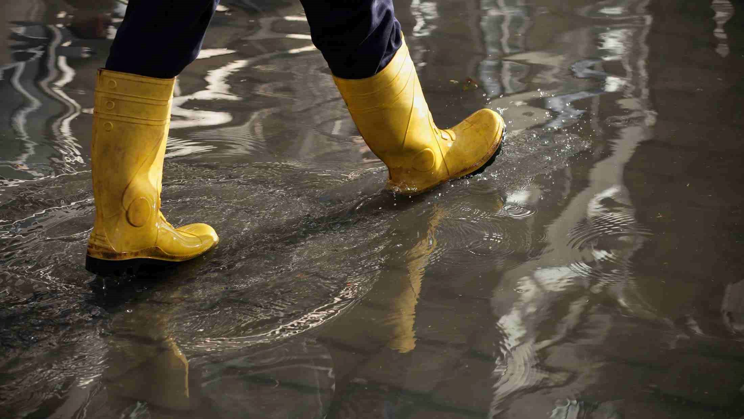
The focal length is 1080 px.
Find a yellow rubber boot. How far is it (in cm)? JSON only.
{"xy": [135, 178], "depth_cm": 209.4}
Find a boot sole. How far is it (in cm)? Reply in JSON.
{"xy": [133, 265], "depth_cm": 213.5}
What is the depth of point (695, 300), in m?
2.011
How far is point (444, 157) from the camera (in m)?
2.492
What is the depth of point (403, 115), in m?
2.374
